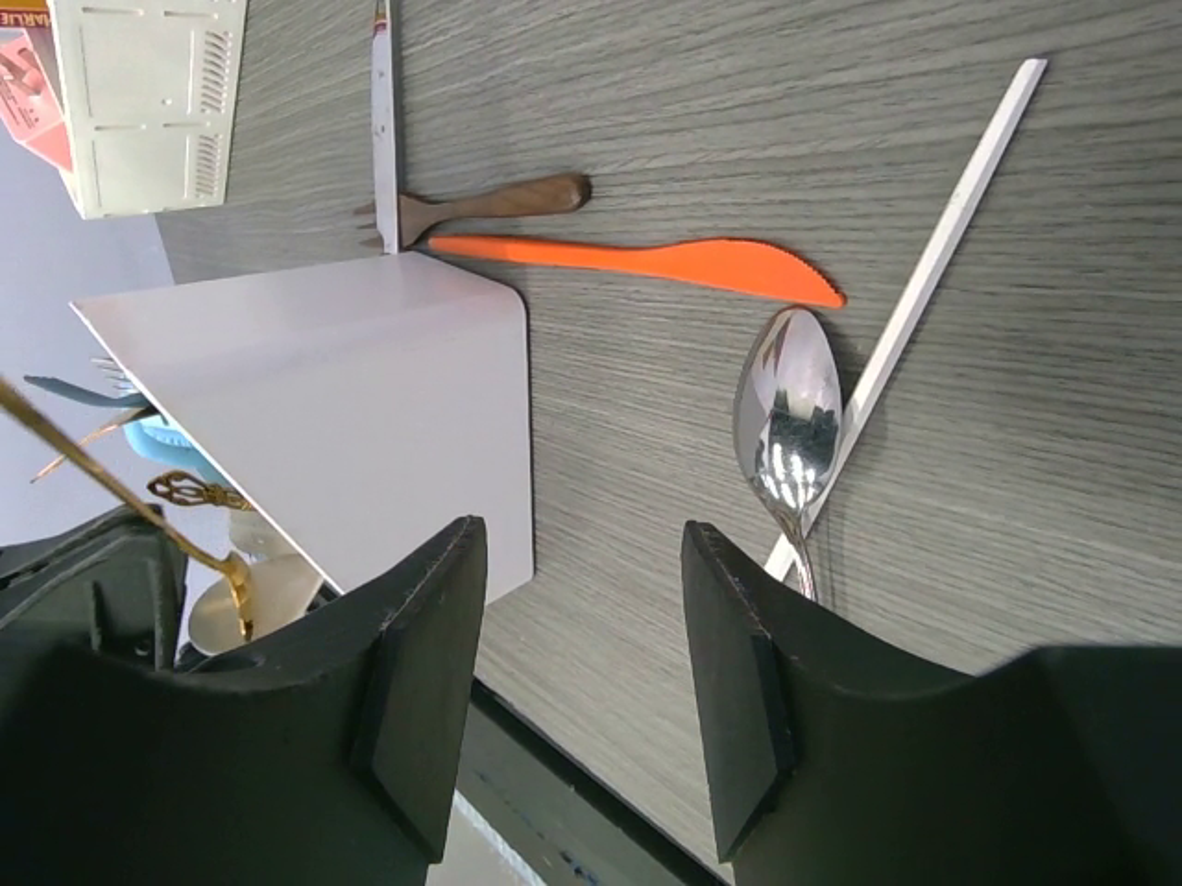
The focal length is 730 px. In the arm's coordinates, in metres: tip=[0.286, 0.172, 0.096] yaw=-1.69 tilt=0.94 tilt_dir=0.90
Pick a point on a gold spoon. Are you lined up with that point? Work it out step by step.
Gold spoon: pixel (241, 571)
Where the gripper would land if lowered vertically: (781, 440)
Error right in the picture ≈ -0.202 m
Error up in the picture ≈ -0.107 m
Picture right, in the arm's axes = (cos(yaw), sin(yaw)) = (cos(-1.69), sin(-1.69)) = (-0.119, -0.993)
Picture up, in the arm's axes = (-sin(yaw), cos(yaw)) = (0.993, -0.119)
Move = error right * picture right + error up * picture up = -0.202 * (-0.119, -0.993) + (-0.107) * (0.993, -0.119) = (-0.082, 0.213) m
New position = tip + move = (0.286, 0.172) + (-0.082, 0.213) = (0.204, 0.385) m
Distance to move = sqrt((-0.082)^2 + 0.213^2) = 0.228 m
Lined up (within 0.02 m)? 0.228 >= 0.02, so no
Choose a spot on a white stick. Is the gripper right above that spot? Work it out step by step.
White stick: pixel (970, 189)
Where the gripper would land if lowered vertically: (781, 440)
Error right in the picture ≈ 0.031 m
Error up in the picture ≈ 0.065 m
Picture right, in the arm's axes = (cos(yaw), sin(yaw)) = (cos(-1.69), sin(-1.69)) = (-0.119, -0.993)
Picture up, in the arm's axes = (-sin(yaw), cos(yaw)) = (0.993, -0.119)
Move = error right * picture right + error up * picture up = 0.031 * (-0.119, -0.993) + 0.065 * (0.993, -0.119) = (0.061, -0.039) m
New position = tip + move = (0.286, 0.172) + (0.061, -0.039) = (0.347, 0.133) m
Distance to move = sqrt(0.061^2 + (-0.039)^2) = 0.072 m
Lined up (within 0.02 m)? 0.072 >= 0.02, so no
